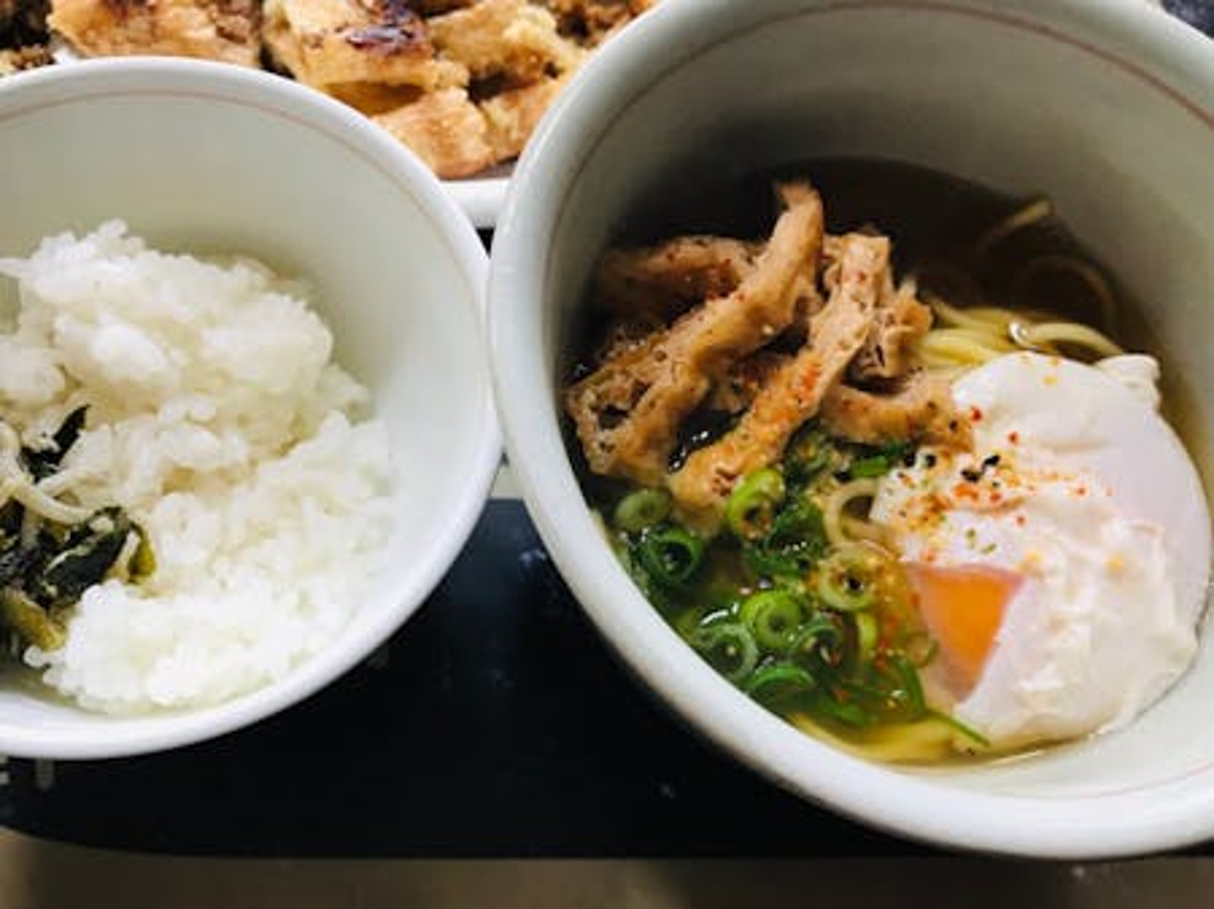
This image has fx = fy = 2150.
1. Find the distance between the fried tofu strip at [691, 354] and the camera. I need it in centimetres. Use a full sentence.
Measured from the camera, the fried tofu strip at [691, 354] is 38.1 cm away.
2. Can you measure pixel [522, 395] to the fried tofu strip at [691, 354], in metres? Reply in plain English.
Straight-line distance, pixel [522, 395] to the fried tofu strip at [691, 354]: 0.054 m.
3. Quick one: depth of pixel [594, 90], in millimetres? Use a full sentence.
Seen from the camera, pixel [594, 90] lies at a depth of 355 mm.
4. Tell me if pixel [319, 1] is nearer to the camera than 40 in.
Yes
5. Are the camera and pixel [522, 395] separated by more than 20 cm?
Yes
